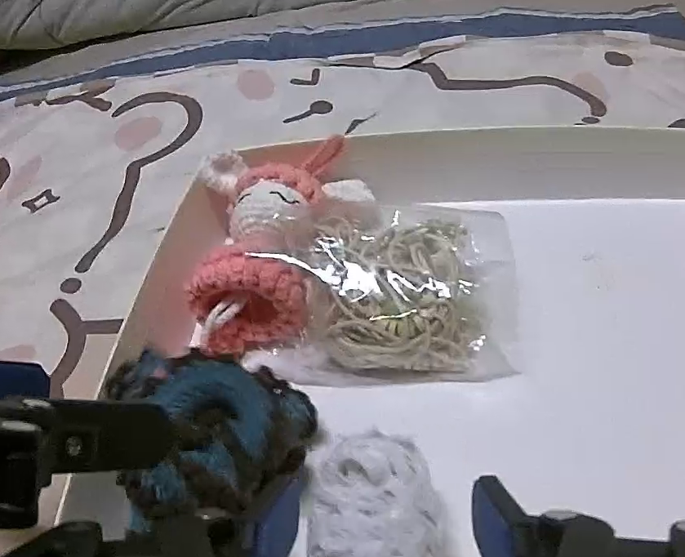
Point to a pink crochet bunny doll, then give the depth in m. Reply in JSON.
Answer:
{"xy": [255, 254], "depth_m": 0.281}

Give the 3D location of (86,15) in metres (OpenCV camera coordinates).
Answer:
(-0.313, -0.323, 0.644)

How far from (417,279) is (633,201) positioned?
0.159m

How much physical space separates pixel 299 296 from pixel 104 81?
0.367 m

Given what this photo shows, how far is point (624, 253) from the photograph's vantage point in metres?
0.303

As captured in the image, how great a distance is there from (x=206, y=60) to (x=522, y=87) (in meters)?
0.290

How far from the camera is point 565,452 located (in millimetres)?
234

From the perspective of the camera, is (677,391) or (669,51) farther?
(669,51)

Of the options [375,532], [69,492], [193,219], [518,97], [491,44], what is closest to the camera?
[375,532]

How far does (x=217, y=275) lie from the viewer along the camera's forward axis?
10.97 inches

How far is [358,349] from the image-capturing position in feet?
0.874

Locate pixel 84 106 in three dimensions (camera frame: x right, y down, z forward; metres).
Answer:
(-0.233, -0.158, 0.500)

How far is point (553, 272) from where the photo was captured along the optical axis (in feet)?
0.988

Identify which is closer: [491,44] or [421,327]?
[421,327]

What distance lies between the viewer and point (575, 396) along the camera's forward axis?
0.825ft

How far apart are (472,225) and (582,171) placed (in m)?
0.099

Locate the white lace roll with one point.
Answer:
[378, 540]

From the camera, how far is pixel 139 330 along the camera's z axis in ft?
0.893

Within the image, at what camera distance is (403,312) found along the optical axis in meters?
0.264
